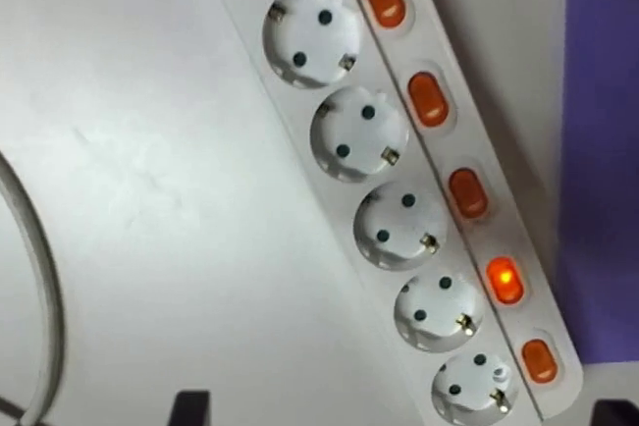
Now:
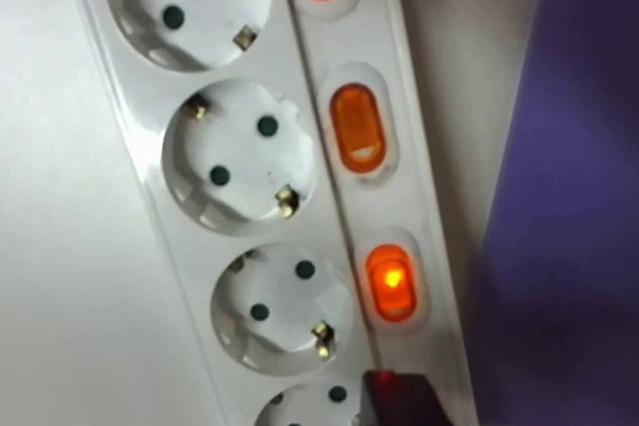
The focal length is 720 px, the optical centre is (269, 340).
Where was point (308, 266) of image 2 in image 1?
[447, 280]
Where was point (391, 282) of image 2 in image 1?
[504, 279]
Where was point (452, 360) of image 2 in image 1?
[554, 321]
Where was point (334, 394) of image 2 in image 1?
[477, 360]
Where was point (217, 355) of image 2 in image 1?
[402, 346]
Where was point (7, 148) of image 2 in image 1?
[240, 245]
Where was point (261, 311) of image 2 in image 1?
[421, 314]
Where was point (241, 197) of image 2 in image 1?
[398, 246]
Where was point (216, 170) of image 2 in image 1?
[379, 233]
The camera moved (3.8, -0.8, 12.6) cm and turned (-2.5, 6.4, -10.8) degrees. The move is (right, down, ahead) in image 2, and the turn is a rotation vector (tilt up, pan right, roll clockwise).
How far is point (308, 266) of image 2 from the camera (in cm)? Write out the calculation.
In image 1: (447, 280)
Lens distortion: small
Corrected for the turn = (447, 280) rotated by (2.5, -6.4, 10.8) degrees = (375, 276)
Parallax in x = 375 - 308 = 67 px
Pixels from centre = 375 - 269 = 106 px
Depth = (focal length · move right - pixels from centre · move ahead) / parallax = (720 · 3.8 - 106 · 12.6) / 67 = (2736 - 1335.6) / 67 = 1400.4 / 67 = 20.9 cm
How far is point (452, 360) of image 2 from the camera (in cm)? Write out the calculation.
In image 1: (554, 321)
Lens distortion: small
Corrected for the turn = (554, 321) rotated by (2.5, -6.4, 10.8) degrees = (467, 335)
Parallax in y = 335 - 360 = -25 px
Pixels from centre = 335 - 340 = -5 px
Depth = (focal length · move down - pixels from centre · move ahead) / parallax = (720 · (-0.8) - (-5) · 12.6) / (-25) = (-576 - (-63)) / (-25) = -513 / (-25) = 20.5 cm
